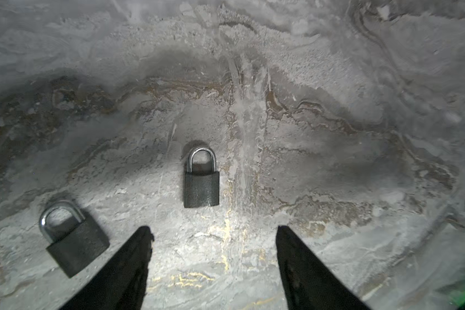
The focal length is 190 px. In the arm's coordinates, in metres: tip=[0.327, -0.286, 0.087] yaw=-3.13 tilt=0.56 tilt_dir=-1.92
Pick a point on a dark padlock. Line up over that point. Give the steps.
Dark padlock: at (202, 184)
Where the gripper would land: (196, 201)
Gap right in the picture ≈ 0.005 m
Gap up in the picture ≈ 0.013 m
Picture right, in the arm's axes = (cos(yaw), sin(yaw)) = (cos(-3.13), sin(-3.13)) = (-1.000, -0.012)
Picture up, in the arm's axes = (-sin(yaw), cos(yaw)) = (0.012, -1.000)
Move = gap right × picture right + gap up × picture up = 0.005 × (-1.000, -0.012) + 0.013 × (0.012, -1.000) = (-0.005, -0.013) m
Goal = tip + move = (0.327, -0.286) + (-0.005, -0.013) = (0.322, -0.299) m
Length of the move = √((-0.005)² + (-0.013)²) = 0.014 m
Already lined up (within 0.02 m)? 0.014 < 0.02, so yes
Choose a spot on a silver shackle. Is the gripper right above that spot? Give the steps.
Silver shackle: at (65, 205)
Where the gripper would land: (196, 201)
Gap right in the picture ≈ -0.098 m
Gap up in the picture ≈ 0.003 m
Picture right, in the arm's axes = (cos(yaw), sin(yaw)) = (cos(-3.13), sin(-3.13)) = (-1.000, -0.012)
Picture up, in the arm's axes = (-sin(yaw), cos(yaw)) = (0.012, -1.000)
Move = gap right × picture right + gap up × picture up = -0.098 × (-1.000, -0.012) + 0.003 × (0.012, -1.000) = (0.098, -0.002) m
Goal = tip + move = (0.327, -0.286) + (0.098, -0.002) = (0.425, -0.288) m
Length of the move = √(0.098² + (-0.002)²) = 0.098 m
Lined up (within 0.02 m)? 0.098 ≥ 0.02, so no
